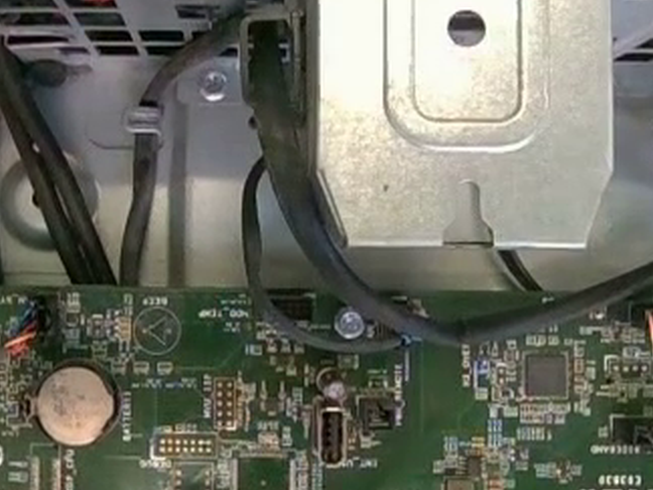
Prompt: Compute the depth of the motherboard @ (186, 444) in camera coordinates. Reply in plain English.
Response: The distance between the lens and the motherboard @ (186, 444) is 207 mm.

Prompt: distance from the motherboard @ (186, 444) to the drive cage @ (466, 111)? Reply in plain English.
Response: From the motherboard @ (186, 444) to the drive cage @ (466, 111) it is 120 mm.

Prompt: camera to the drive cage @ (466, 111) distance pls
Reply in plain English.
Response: The distance between the lens and the drive cage @ (466, 111) is 132 mm.

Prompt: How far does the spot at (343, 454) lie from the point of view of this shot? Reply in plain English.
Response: The depth of the spot at (343, 454) is 198 mm.

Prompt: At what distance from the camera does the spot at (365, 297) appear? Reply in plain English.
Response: Looking through the camera, the spot at (365, 297) is about 160 mm away.

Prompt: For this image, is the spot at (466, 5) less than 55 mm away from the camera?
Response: no

